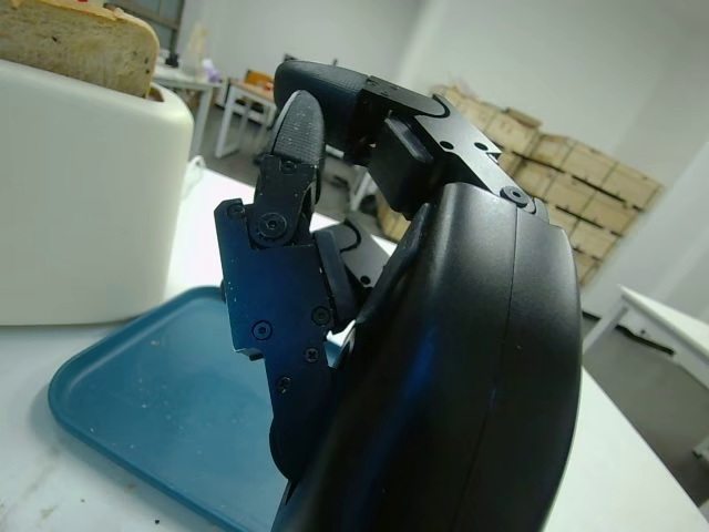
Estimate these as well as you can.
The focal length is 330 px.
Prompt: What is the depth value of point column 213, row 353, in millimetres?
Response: I'd say 251 millimetres.

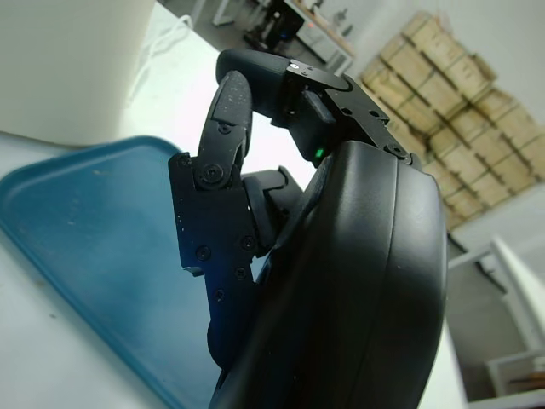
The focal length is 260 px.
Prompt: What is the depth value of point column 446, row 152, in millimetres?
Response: I'd say 2452 millimetres.

